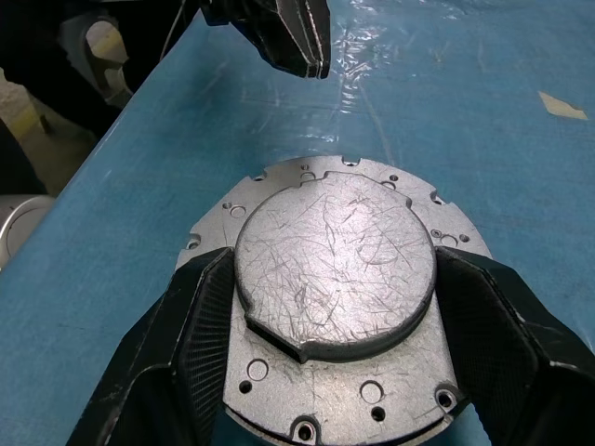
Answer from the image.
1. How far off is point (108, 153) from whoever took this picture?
It's about 20.9 cm away.
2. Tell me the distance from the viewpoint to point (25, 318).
14.6 cm from the camera.
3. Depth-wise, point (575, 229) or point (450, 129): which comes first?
Should be point (575, 229).
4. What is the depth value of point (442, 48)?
Somewhere near 29.8 cm.
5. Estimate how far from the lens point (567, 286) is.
Close to 16.2 cm.
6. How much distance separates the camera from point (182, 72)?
Around 26.6 cm.
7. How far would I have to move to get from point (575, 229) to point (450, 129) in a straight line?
Best guess: 9.0 cm.
